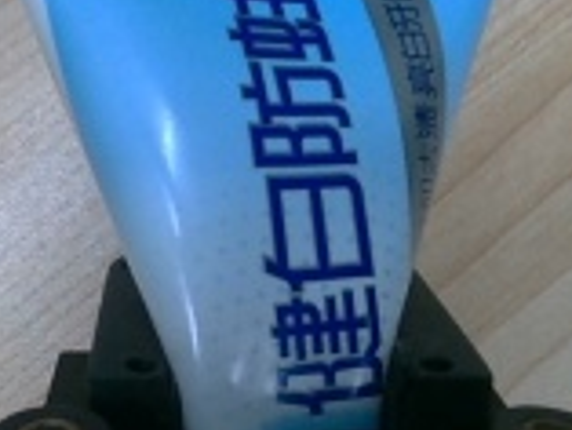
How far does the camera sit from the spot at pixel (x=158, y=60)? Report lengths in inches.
The spot at pixel (x=158, y=60) sits about 3.0 in away.

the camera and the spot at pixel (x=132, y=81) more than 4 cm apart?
Yes

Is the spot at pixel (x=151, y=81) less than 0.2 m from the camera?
Yes

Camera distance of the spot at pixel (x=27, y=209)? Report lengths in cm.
The camera is 12.3 cm from the spot at pixel (x=27, y=209).

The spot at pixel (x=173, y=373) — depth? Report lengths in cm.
7.9 cm or so.

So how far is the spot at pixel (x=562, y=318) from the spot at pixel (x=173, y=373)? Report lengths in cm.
I'd say 7.4 cm.

